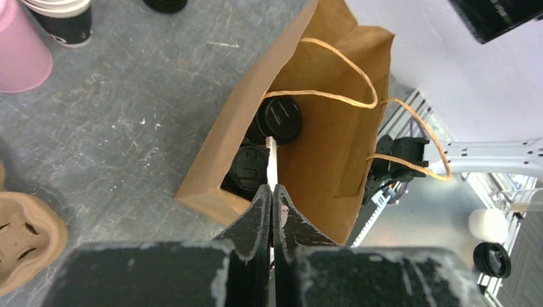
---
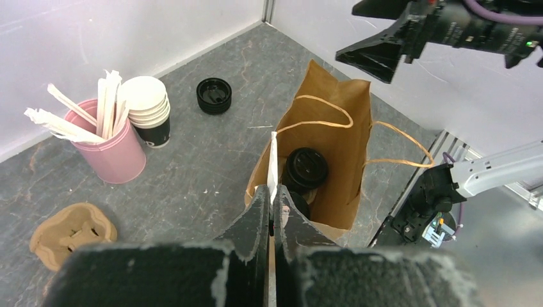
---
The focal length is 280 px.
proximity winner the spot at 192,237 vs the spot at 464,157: spot at 192,237
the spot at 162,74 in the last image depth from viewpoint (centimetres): 78.9
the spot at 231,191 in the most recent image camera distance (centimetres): 63.5
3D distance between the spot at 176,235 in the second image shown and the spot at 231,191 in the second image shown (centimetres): 14.8
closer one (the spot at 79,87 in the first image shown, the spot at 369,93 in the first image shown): spot at 369,93 in the first image shown
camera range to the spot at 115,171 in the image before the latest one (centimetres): 44.8
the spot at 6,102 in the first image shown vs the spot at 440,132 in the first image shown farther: spot at 440,132 in the first image shown
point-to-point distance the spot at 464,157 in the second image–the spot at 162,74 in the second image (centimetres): 91.6
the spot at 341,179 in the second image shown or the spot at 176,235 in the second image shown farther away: spot at 176,235 in the second image shown
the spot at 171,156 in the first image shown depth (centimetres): 49.0
